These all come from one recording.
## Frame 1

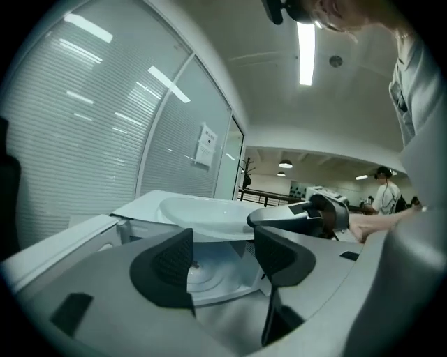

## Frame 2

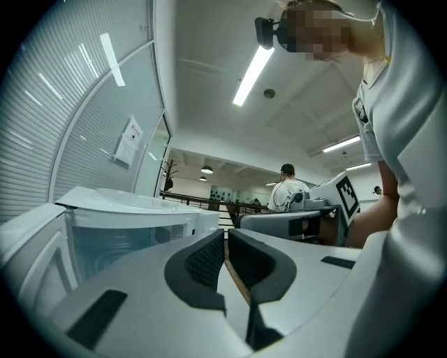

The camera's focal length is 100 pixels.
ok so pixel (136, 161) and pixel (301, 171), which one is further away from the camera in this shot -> pixel (301, 171)
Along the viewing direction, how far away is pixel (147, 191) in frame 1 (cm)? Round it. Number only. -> 68
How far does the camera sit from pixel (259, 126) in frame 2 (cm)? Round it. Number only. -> 311
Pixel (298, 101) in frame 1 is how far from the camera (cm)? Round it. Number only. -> 198
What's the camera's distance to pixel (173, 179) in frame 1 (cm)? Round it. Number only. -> 89
